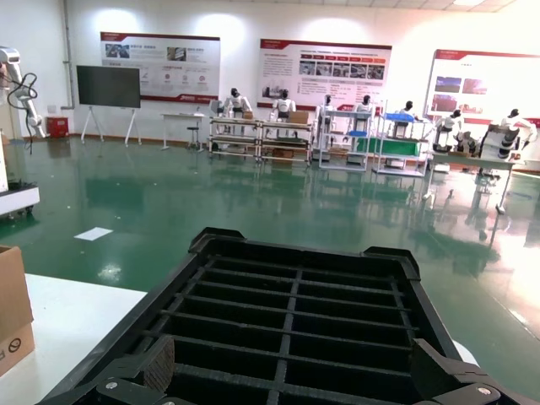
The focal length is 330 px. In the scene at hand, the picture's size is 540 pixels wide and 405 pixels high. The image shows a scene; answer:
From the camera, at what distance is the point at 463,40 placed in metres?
5.529

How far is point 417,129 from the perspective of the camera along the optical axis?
539.8 centimetres

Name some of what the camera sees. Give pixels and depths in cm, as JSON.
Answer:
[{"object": "cardboard box", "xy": [13, 311], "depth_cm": 44.1}]

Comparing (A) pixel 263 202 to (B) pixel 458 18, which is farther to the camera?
(B) pixel 458 18

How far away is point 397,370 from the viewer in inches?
13.44

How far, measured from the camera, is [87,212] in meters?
3.091

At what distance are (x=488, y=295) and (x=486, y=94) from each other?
4.727 m

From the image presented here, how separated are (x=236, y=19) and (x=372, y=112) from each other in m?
2.981

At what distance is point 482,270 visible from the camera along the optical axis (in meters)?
2.503

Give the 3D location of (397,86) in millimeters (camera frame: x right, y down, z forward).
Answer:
(2239, -2102, 5842)

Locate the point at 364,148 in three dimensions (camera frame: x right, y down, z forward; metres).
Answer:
(1.570, -0.950, 5.625)

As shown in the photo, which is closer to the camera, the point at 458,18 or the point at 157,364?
the point at 157,364

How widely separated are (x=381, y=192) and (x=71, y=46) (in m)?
6.299

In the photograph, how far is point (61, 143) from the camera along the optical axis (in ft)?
20.333

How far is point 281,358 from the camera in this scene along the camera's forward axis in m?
0.328

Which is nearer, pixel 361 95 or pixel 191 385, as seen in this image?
pixel 191 385

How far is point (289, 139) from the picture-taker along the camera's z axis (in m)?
5.826

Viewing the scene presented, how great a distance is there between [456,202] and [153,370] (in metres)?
4.835
